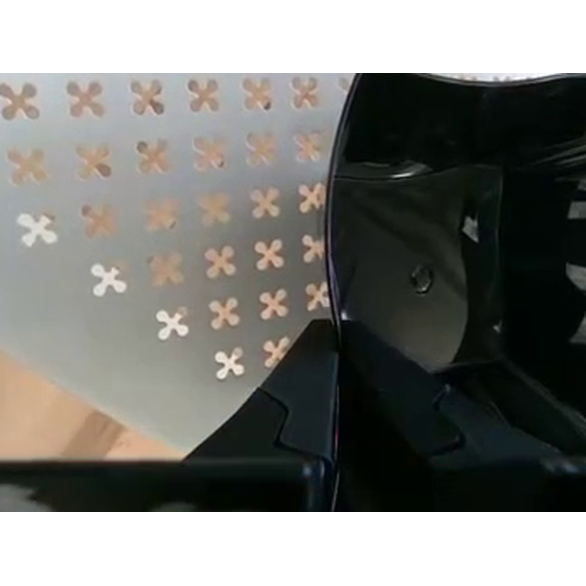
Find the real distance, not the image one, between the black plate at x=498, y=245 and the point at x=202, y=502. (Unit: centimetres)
12.5

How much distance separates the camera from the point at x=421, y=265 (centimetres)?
13.6

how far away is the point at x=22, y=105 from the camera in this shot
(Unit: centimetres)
9.4

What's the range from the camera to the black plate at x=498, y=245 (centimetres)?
14.3

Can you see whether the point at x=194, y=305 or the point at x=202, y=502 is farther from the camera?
point at x=194, y=305

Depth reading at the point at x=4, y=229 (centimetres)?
9.7

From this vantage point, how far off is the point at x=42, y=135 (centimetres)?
9.6

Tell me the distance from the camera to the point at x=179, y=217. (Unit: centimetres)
10.9

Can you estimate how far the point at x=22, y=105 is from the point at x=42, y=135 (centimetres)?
0.6

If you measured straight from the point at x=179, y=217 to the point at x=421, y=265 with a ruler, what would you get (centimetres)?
6.2

